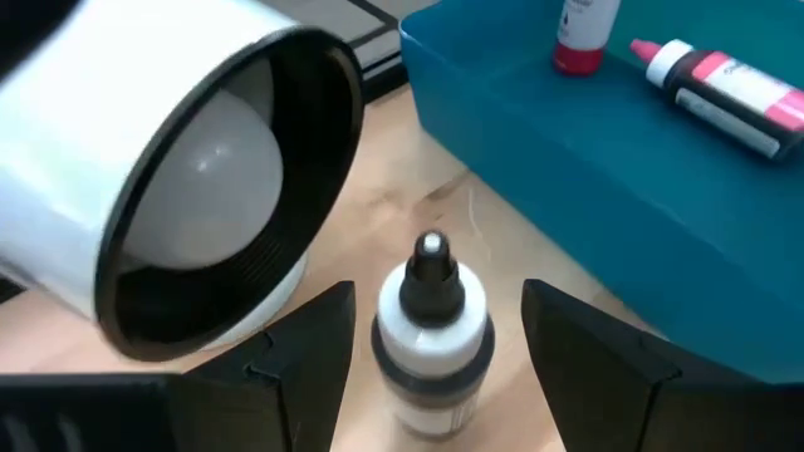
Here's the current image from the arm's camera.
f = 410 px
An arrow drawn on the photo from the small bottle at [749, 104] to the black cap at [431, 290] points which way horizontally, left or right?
left
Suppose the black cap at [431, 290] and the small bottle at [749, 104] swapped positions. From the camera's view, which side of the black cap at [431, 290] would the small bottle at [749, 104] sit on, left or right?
left
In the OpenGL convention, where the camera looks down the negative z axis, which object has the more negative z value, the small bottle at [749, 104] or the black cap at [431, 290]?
the small bottle
